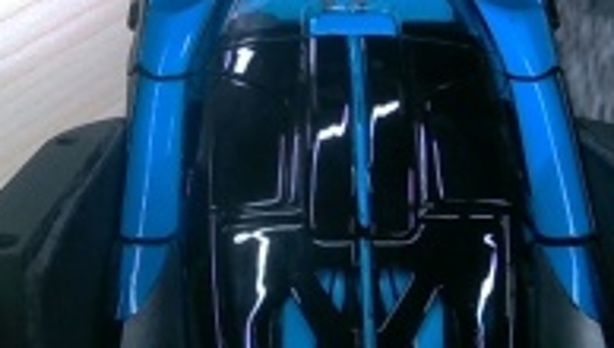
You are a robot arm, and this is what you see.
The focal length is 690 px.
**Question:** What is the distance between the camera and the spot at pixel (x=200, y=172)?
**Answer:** 8.4cm

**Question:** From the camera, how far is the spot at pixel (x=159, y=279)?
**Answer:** 8.1cm

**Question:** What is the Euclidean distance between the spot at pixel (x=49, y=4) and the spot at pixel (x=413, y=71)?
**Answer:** 18.8cm

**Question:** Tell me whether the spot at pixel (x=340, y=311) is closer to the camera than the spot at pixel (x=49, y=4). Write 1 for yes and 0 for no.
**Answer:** 1

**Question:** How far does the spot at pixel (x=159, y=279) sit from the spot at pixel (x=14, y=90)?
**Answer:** 16.1cm

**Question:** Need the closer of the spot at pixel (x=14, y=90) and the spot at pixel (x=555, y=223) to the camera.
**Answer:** the spot at pixel (x=555, y=223)

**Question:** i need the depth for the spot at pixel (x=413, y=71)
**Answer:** 8.7cm

